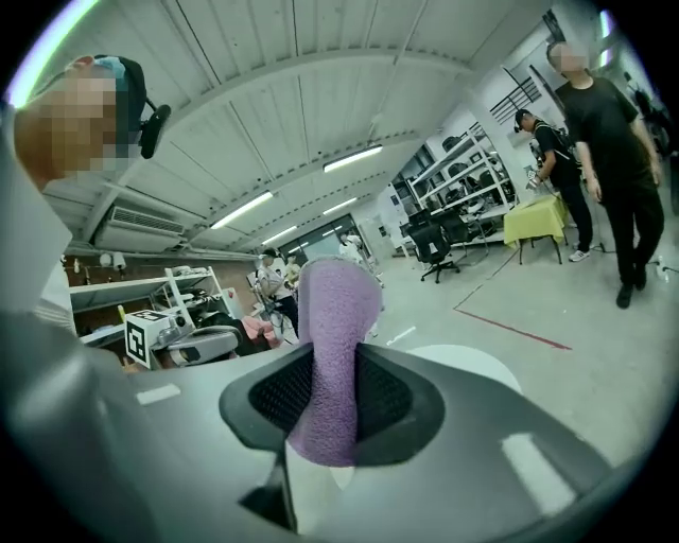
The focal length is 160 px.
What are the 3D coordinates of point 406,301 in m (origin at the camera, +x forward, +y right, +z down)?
(2.387, 1.151, 0.560)

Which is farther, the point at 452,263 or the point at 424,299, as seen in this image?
the point at 452,263

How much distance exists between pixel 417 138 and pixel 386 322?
413.1cm

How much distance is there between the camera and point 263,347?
6.295 ft

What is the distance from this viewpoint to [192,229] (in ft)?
8.70

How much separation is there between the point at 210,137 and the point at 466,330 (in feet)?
11.06

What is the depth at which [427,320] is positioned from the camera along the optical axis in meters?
1.68

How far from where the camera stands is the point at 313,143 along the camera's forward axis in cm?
231.8

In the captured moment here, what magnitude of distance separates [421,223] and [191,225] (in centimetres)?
419.6

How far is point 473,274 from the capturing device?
194.0 cm

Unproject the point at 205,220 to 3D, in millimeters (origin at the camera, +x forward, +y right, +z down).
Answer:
(2562, -2494, -898)

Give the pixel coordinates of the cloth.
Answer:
[334, 350]

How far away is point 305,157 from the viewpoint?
259.9 cm

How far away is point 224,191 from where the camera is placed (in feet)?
7.64

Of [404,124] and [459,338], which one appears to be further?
[404,124]

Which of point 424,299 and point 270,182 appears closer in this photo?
point 424,299

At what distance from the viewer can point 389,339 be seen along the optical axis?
1727 millimetres

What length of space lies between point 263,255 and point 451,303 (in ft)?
8.39
